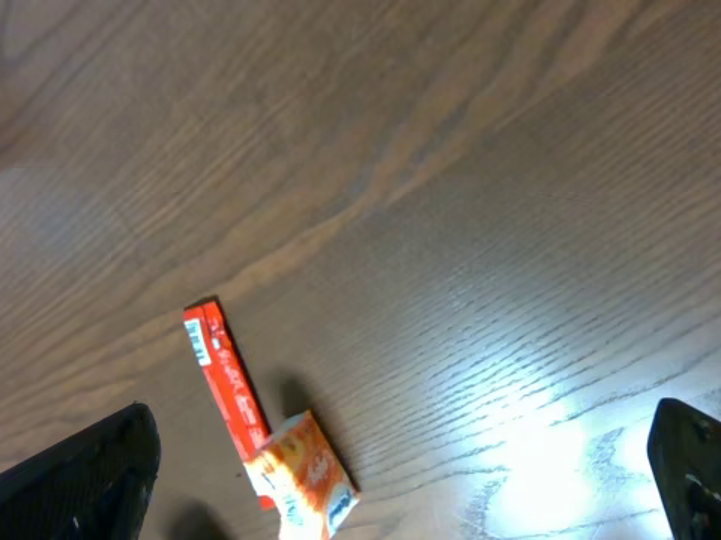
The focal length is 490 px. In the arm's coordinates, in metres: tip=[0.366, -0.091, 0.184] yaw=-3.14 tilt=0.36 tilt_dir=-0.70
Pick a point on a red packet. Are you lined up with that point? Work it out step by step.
Red packet: pixel (217, 354)
Going straight down, the gripper lands at: (491, 265)
Error right in the image ≈ -0.184 m
Error up in the image ≈ -0.074 m
Image right, in the arm's axes = (cos(yaw), sin(yaw)) = (cos(-3.14), sin(-3.14)) = (-1.000, -0.002)
Image up, in the arm's axes = (-sin(yaw), cos(yaw)) = (0.002, -1.000)
Move = error right × image right + error up × image up = -0.184 × (-1.000, -0.002) + (-0.074) × (0.002, -1.000) = (0.184, 0.074) m
Target = tip + move = (0.366, -0.091) + (0.184, 0.074) = (0.550, -0.017) m
Distance to move = √(0.184² + 0.074²) = 0.198 m
Lined up (within 0.02 m)? 0.198 ≥ 0.02, so no
